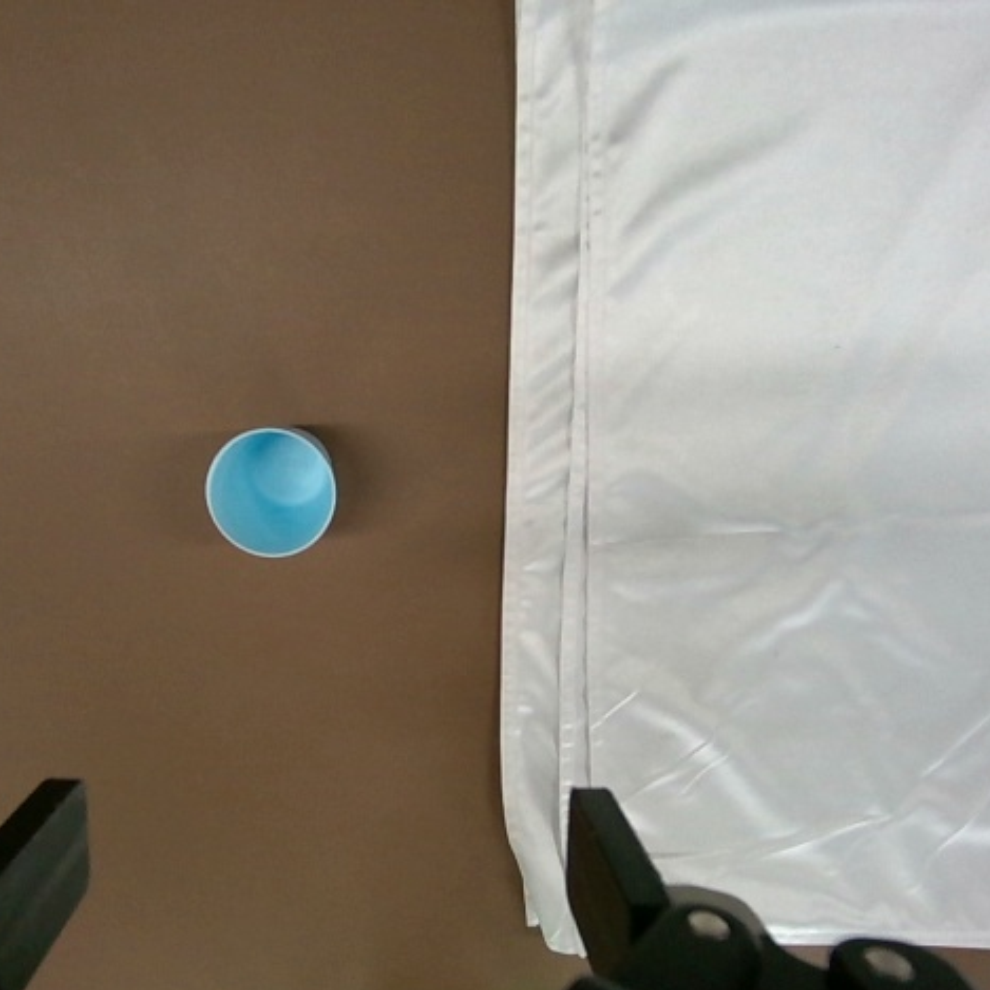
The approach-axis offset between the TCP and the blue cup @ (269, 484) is 392 mm.
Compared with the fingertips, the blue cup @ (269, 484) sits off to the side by 65 mm left.
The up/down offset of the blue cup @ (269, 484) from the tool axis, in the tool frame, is 49 mm up.
